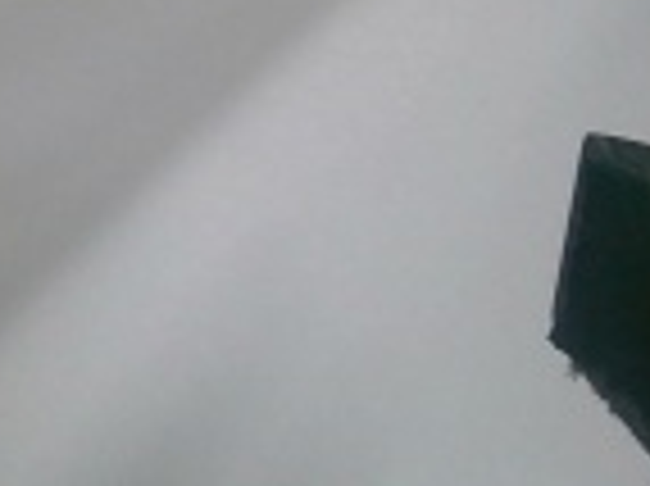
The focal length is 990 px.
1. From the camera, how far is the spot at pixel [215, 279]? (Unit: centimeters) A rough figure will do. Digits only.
24
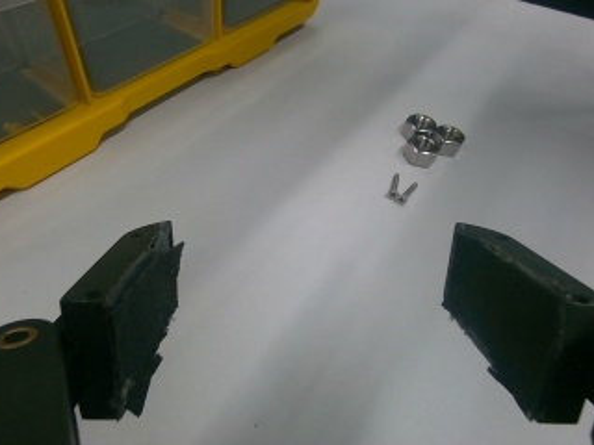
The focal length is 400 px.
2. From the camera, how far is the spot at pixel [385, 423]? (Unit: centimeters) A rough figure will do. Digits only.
17
